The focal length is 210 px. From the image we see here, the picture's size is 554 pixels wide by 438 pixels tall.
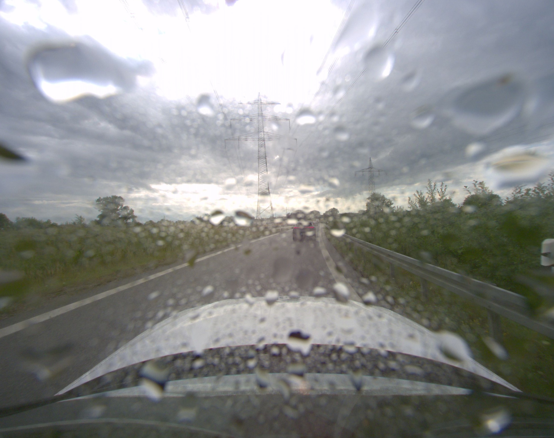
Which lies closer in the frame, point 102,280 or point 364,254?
point 102,280

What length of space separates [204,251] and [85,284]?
5.54 metres

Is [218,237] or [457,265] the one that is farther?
[218,237]

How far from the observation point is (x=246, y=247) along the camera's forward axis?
12155mm

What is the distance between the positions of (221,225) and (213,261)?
17370 millimetres

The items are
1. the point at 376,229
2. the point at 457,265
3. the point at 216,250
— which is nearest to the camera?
the point at 457,265

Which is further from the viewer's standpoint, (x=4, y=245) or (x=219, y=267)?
(x=4, y=245)

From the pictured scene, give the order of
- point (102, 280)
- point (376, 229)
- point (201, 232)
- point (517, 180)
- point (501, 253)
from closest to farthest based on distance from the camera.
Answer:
point (517, 180) < point (501, 253) < point (102, 280) < point (376, 229) < point (201, 232)

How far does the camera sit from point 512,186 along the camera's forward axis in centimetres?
386

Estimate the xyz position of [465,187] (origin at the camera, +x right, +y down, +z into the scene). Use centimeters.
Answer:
(500, -82, 561)

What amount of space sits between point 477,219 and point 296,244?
10.4m

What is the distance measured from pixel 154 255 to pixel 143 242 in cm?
179

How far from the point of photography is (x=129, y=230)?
14.7 meters

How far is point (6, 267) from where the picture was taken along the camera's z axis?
266 inches

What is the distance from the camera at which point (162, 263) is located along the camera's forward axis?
7727 mm

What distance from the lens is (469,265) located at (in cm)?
562

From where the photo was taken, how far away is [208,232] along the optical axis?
762 inches

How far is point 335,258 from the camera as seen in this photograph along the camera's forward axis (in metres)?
8.19

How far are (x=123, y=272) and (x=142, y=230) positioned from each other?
405 inches

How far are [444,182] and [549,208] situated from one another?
793cm

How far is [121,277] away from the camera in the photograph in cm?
580

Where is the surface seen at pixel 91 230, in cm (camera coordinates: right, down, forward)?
(-1101, 72, 1206)

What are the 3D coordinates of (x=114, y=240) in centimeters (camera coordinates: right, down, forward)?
(-912, 122, 1137)
